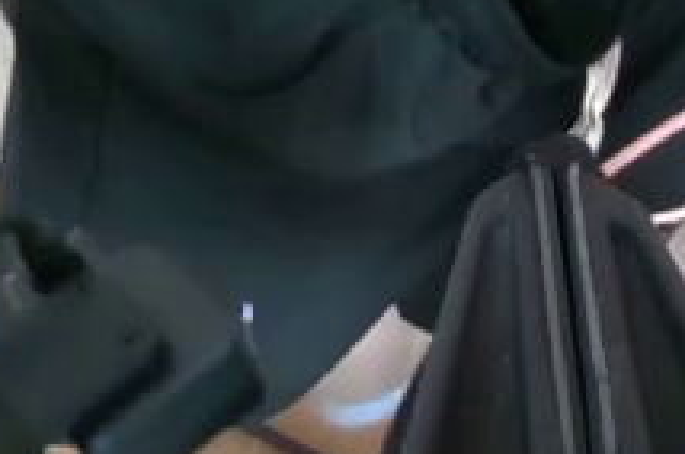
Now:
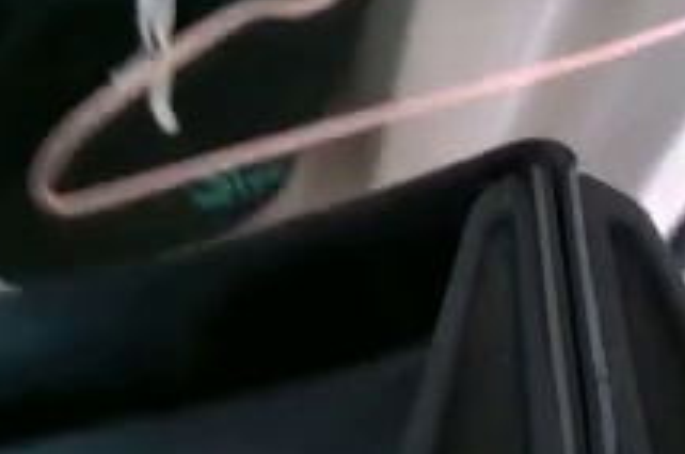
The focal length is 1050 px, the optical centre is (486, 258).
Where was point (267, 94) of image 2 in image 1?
[665, 170]
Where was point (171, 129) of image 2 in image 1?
hidden
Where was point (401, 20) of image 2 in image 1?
out of view
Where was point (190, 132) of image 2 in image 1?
hidden
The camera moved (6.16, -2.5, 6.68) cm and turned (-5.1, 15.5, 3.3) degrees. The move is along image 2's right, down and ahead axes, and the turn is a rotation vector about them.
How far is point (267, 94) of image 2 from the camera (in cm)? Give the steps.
In image 1: (665, 170)
Lens distortion: small
With the camera's turn undone = (665, 170) rotated by (5.1, -15.5, -3.3) degrees = (371, 74)
Parallax in x = 371 - 267 = 104 px
Pixels from centre = 371 - 486 = -115 px
Depth = (focal length * move right - pixels from centre * move ahead) / parallax = (1050 * 6.16 - (-115) * 6.68) / 104 = (6468 - (-768.2)) / 104 = 7236.2 / 104 = 69.6 cm
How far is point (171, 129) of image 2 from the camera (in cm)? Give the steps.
In image 1: hidden, so can't triangulate
Estimated depth ~ 62.8 cm
